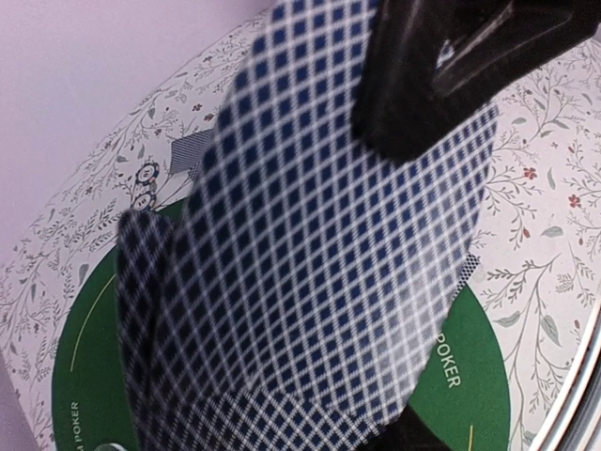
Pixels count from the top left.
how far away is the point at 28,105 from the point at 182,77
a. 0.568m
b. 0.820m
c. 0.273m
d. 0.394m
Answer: c.
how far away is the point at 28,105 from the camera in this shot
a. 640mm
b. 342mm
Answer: b.
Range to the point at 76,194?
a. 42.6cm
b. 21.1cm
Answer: a.
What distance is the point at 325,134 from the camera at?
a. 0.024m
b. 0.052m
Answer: b.
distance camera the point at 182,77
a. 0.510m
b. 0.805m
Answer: a.
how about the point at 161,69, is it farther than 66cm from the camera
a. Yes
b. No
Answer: b.
